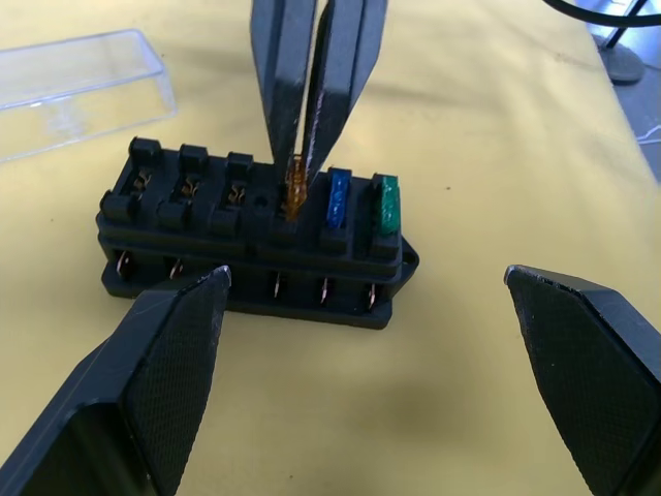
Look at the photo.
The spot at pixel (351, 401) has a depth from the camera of 0.12 meters.
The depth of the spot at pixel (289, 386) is 0.12 meters.
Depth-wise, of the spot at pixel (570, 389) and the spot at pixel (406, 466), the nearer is the spot at pixel (570, 389).
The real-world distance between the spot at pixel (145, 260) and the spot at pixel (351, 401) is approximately 0.08 meters.
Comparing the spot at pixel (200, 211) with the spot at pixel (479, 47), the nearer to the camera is the spot at pixel (200, 211).
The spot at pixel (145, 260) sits 0.13 meters from the camera.
